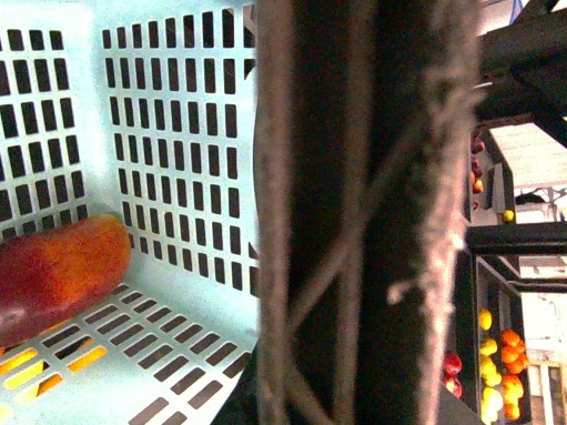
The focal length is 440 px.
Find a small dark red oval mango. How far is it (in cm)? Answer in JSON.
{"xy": [40, 280], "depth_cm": 26.6}
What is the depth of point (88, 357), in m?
0.26
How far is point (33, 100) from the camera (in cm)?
28.7
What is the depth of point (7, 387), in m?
0.24
